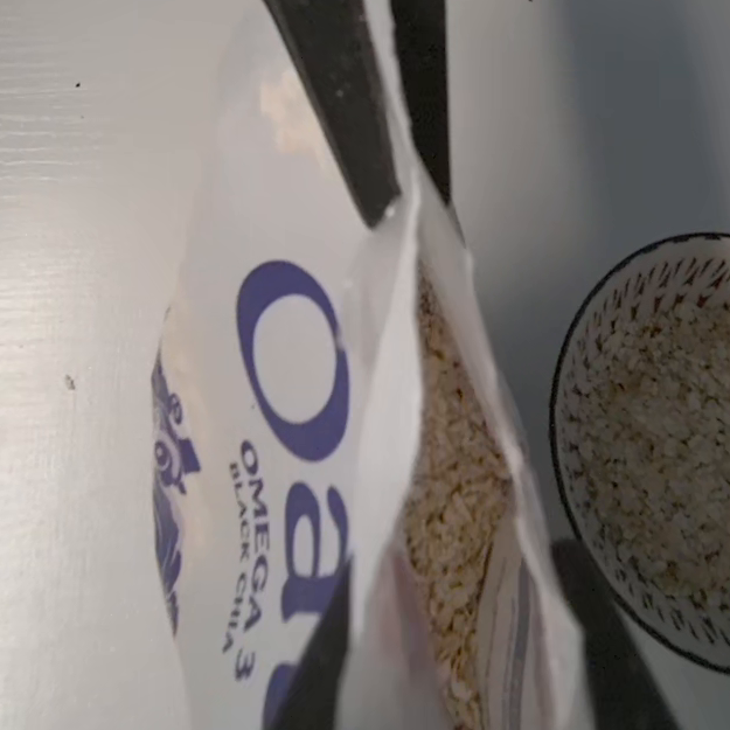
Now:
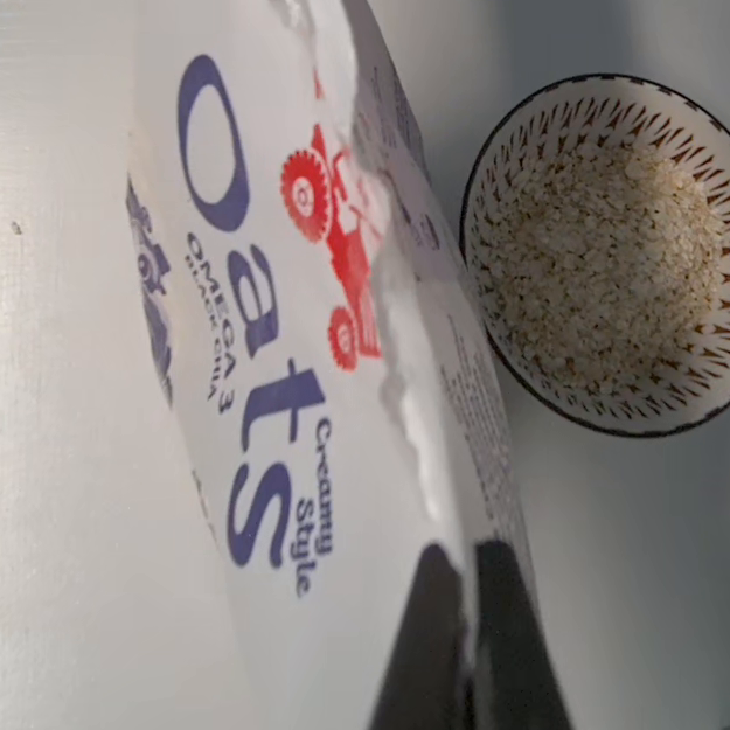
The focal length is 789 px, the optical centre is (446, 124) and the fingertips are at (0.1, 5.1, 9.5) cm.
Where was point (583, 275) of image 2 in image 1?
[687, 465]
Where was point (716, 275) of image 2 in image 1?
out of view
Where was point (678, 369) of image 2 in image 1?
out of view
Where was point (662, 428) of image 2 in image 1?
out of view
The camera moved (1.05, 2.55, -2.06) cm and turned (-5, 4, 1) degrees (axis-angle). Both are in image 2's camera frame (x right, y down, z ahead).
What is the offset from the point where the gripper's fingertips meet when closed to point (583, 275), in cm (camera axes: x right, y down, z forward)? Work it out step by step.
Same point in image 1: (687, 465)
Lens distortion: small, but non-square pixels can throw off triangulation
Depth ≈ 29.0 cm
Right of the camera ≈ 5.0 cm
Down from the camera ≈ 5.1 cm
From the fingertips = (right, down, depth) − fingertips = (5.0, 5.1, 29.0) − (0.1, 5.1, 9.5) = (4.9, 0.0, 19.5) cm
Between the fingers? no
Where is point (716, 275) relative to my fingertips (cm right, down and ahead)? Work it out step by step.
Same point in image 1: out of view, so can't triangulate
Depth ≈ 30.1 cm
Right of the camera ≈ 10.3 cm
Down from the camera ≈ 5.3 cm
From the fingertips = (right, down, depth) − fingertips = (10.3, 5.3, 30.1) − (0.1, 5.1, 9.5) = (10.2, 0.2, 20.6) cm
Between the fingers? no
